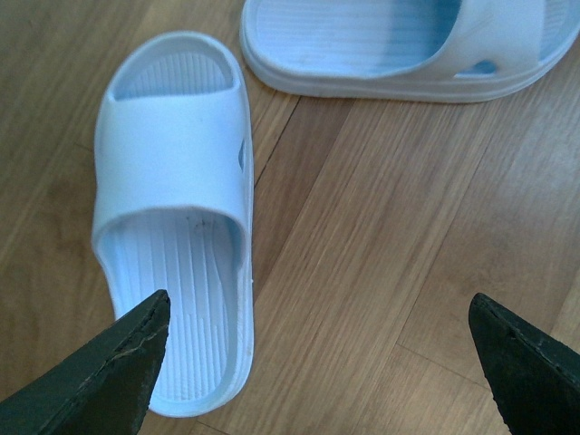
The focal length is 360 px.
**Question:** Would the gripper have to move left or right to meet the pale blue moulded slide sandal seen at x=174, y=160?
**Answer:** left

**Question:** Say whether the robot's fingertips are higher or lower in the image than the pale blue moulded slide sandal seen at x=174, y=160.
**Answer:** lower

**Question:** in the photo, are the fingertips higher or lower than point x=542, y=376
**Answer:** higher

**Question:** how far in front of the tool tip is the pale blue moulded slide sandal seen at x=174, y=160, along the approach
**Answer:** about 11.2 cm

